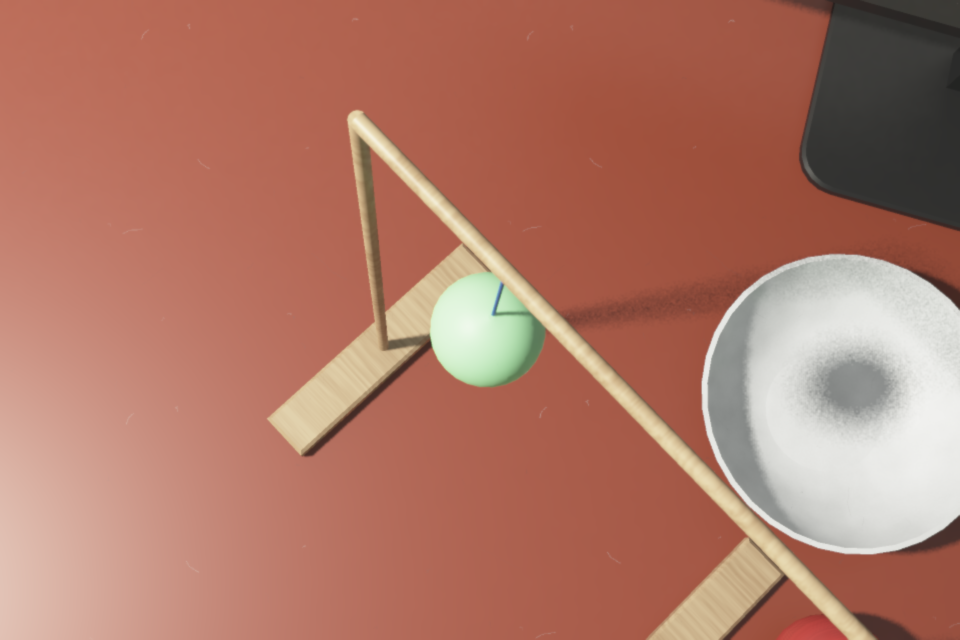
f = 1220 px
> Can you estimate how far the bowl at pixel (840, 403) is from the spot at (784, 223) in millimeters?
My estimate is 120 millimetres.
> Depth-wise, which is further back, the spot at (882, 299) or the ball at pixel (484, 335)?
The more distant is the spot at (882, 299).
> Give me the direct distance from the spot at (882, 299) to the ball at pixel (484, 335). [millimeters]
About 395 millimetres, straight-line.
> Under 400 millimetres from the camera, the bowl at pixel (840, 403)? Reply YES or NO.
NO
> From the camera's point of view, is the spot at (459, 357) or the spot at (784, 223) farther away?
The spot at (784, 223) is deeper.
